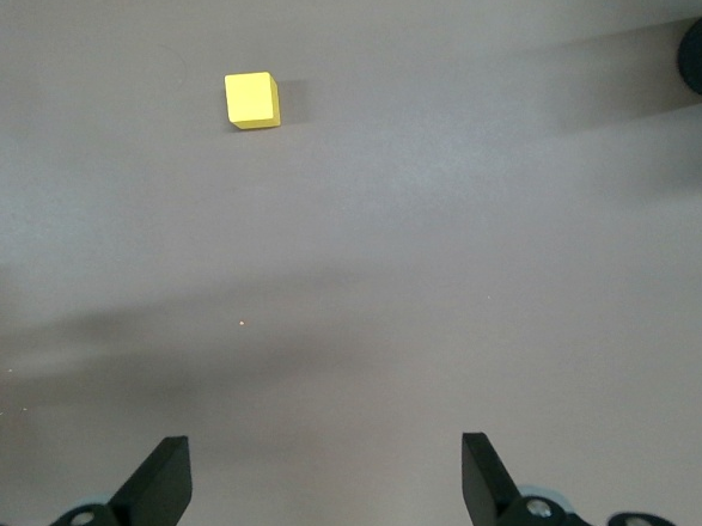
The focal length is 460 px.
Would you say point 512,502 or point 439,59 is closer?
point 512,502

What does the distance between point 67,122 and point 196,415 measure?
1.310 ft

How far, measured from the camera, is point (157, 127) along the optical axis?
565 mm

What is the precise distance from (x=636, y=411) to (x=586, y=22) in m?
0.49

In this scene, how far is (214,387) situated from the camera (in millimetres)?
599

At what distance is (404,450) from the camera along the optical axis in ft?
1.98

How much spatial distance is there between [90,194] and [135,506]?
554 mm

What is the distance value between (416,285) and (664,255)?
1.014 feet

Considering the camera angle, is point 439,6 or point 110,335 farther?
point 110,335

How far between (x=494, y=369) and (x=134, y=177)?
0.51 metres

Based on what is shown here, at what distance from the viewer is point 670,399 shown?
1.918ft

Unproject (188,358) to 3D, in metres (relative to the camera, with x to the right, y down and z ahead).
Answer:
(-0.210, 0.123, 0.596)

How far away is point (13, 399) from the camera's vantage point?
60.8 centimetres

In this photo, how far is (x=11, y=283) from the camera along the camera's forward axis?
590 mm

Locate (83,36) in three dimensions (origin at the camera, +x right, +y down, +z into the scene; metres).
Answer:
(-0.318, -0.269, 0.555)

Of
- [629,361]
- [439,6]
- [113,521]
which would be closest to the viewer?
[113,521]

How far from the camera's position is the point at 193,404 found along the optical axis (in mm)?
603

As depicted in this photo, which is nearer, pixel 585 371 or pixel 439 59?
pixel 439 59

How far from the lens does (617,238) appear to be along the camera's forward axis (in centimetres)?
56.4

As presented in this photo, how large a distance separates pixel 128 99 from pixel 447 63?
15.13 inches

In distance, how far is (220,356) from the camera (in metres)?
0.59

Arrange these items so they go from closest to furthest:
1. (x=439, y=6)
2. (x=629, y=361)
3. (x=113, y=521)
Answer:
(x=113, y=521) → (x=439, y=6) → (x=629, y=361)

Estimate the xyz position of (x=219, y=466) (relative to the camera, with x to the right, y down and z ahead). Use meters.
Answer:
(-0.176, 0.273, 0.612)
